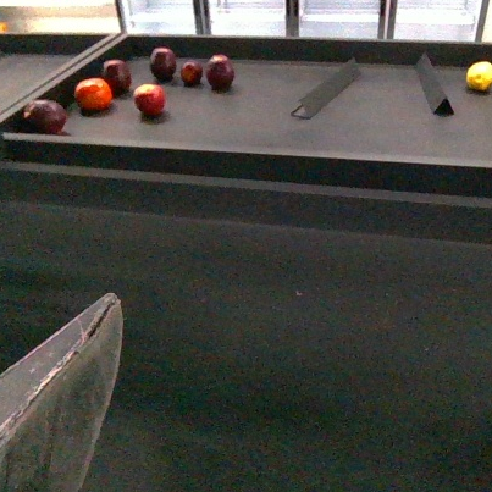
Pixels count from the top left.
Query: To centre the red apple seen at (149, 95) in the next shot, should the wrist yaw right or left?
Result: left
Query: Panning a tight window horizontally from the red apple toward the yellow fruit seen at (480, 77): is that a pan to the right or left?
Result: right
Query: To tow the yellow fruit seen at (480, 77) over to the larger dark red fruit seen at (162, 56), which way should the robot drag it, left or right?
Result: left
